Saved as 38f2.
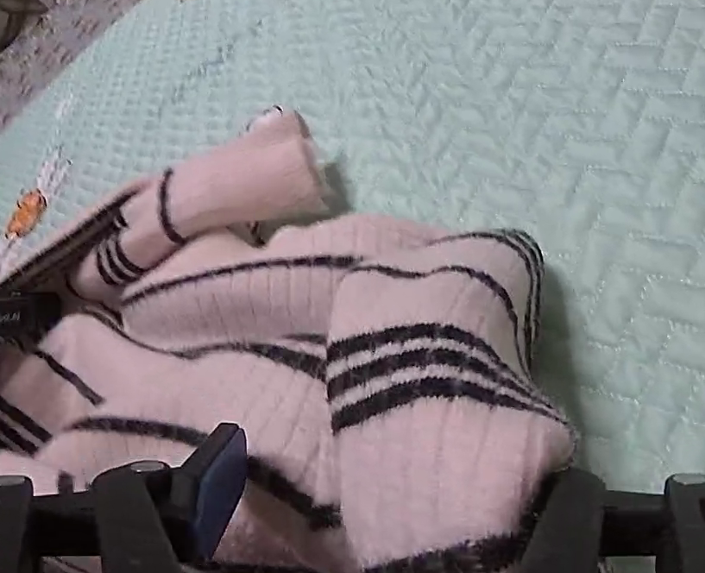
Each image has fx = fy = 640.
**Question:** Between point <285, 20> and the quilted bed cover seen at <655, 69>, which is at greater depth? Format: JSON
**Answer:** {"result": "point <285, 20>"}

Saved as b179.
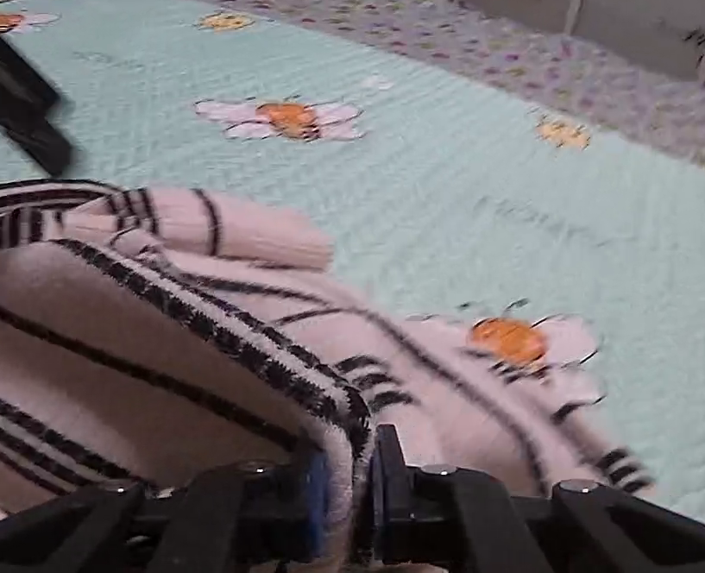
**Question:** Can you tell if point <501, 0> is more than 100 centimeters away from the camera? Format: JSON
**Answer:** {"result": true}

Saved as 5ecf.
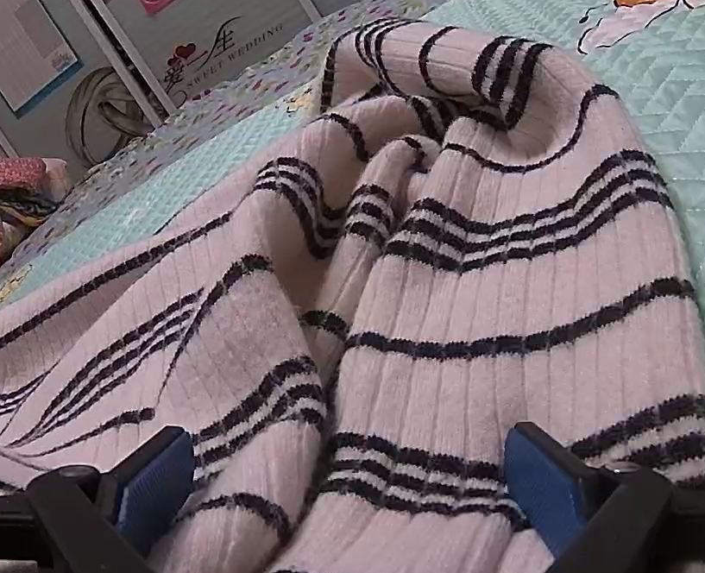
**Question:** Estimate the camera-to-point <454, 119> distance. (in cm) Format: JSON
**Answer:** {"result_cm": 24.8}

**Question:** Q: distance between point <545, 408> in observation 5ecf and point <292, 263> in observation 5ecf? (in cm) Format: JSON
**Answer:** {"result_cm": 9.4}

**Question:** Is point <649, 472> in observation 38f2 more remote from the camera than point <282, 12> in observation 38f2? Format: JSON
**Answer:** {"result": false}

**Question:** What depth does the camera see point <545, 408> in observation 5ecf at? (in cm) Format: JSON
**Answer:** {"result_cm": 14.1}

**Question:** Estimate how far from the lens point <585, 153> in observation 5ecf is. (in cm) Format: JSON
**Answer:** {"result_cm": 18.9}

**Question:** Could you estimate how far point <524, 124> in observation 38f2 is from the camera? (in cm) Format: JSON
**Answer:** {"result_cm": 27.7}

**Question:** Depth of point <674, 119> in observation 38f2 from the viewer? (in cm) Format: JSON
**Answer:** {"result_cm": 22.9}

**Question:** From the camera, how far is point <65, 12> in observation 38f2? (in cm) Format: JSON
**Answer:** {"result_cm": 123.9}

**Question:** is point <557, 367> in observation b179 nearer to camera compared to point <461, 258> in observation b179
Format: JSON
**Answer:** {"result": true}

